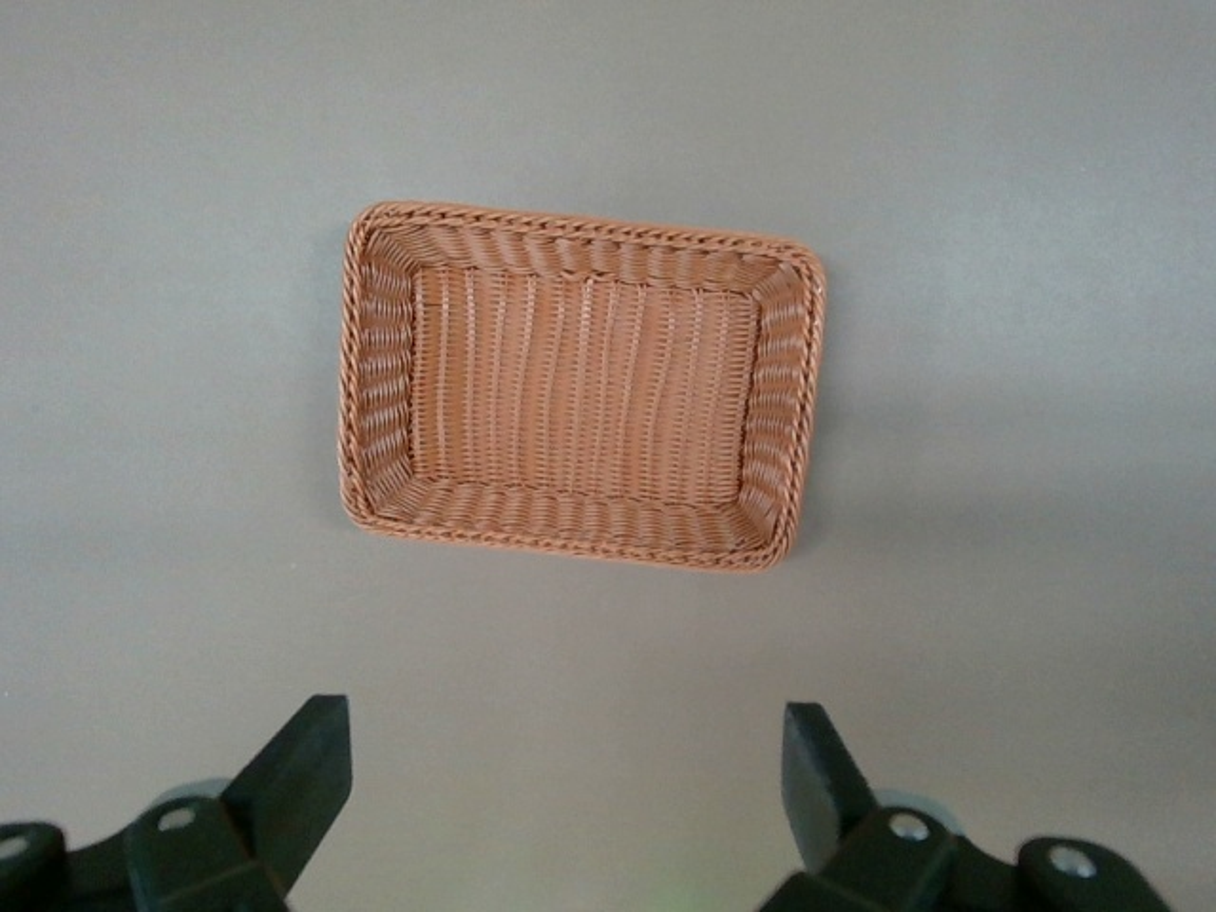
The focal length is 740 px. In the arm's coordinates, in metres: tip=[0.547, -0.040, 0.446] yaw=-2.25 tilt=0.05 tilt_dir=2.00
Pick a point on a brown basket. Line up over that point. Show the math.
Brown basket: at (567, 384)
Going straight down, the gripper lands at: (614, 467)
Gap right in the image ≈ -0.037 m
Gap up in the image ≈ 0.068 m
Image right, in the arm's axes = (cos(yaw), sin(yaw)) = (cos(-2.25), sin(-2.25)) = (-0.628, -0.778)
Image up, in the arm's axes = (-sin(yaw), cos(yaw)) = (0.778, -0.628)
Move = gap right × image right + gap up × image up = -0.037 × (-0.628, -0.778) + 0.068 × (0.778, -0.628) = (0.076, -0.014) m
Target = tip + move = (0.547, -0.040) + (0.076, -0.014) = (0.623, -0.054) m
Length of the move = √(0.076² + (-0.014)²) = 0.077 m
Lined up to begin with (within 0.02 m)? 0.077 ≥ 0.02, so no
